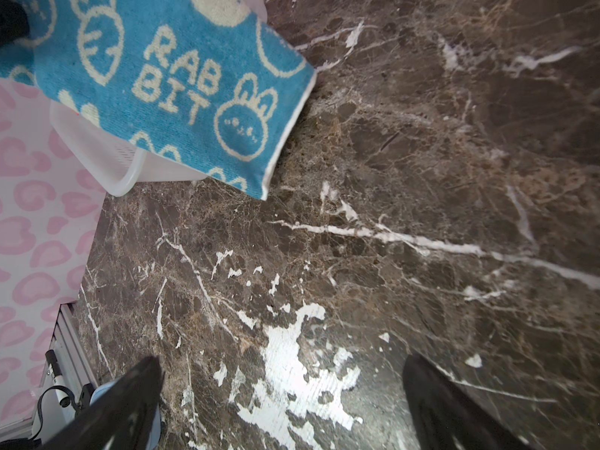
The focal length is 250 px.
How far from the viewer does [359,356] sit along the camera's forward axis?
198 mm

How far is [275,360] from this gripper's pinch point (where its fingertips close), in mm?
158

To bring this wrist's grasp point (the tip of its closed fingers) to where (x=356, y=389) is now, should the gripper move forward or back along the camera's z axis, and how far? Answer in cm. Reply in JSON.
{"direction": "forward", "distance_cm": 10.3}

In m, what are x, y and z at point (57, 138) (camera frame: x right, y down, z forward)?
(-0.459, -0.152, 0.441)

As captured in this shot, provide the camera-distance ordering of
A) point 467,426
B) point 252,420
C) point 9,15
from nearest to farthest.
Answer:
1. point 467,426
2. point 9,15
3. point 252,420

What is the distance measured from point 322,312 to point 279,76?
0.193m

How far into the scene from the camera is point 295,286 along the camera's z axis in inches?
9.18

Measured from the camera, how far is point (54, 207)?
1.543ft

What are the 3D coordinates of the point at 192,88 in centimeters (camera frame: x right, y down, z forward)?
(-8.9, -10.5, 20.0)

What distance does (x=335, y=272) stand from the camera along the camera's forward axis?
21.6 centimetres

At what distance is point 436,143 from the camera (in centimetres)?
18.8

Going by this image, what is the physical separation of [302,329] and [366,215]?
10.9cm

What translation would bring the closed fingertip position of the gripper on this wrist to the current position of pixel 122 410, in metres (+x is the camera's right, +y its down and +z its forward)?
(-0.044, 0.000, -0.024)

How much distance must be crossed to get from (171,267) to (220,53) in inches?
10.03

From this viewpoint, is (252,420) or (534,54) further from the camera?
(252,420)

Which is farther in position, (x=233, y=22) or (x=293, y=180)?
(x=293, y=180)

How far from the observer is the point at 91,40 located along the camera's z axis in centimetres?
17.5

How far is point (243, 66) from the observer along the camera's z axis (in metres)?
0.207

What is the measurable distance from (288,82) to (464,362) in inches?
9.15

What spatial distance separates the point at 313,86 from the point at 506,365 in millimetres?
247

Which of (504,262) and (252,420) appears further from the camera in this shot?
(252,420)

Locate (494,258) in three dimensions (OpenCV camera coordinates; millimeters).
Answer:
(118, 20, 165)

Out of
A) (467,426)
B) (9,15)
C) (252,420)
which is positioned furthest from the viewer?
(252,420)

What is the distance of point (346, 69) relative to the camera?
23.2cm

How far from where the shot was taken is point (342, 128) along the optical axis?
0.746 ft

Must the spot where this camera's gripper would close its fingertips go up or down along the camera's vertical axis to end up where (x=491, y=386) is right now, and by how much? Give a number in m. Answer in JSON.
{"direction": "down", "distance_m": 0.039}
